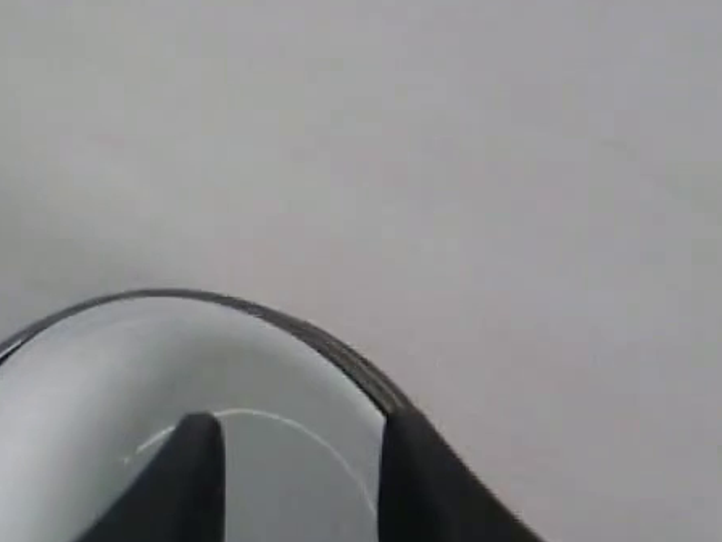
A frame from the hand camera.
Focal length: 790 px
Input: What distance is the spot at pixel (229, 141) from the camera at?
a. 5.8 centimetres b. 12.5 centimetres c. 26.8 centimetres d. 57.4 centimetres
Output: c
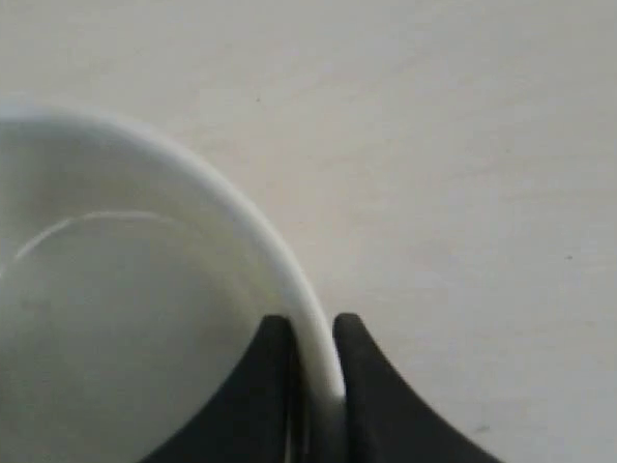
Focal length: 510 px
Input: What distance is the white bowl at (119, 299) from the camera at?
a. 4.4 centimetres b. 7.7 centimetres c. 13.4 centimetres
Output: c
